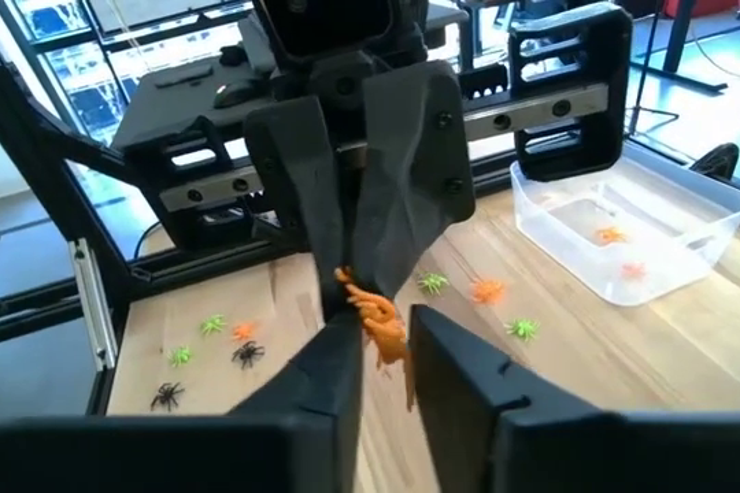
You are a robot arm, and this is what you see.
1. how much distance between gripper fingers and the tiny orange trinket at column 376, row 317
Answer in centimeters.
1.0 cm from the fingertips.
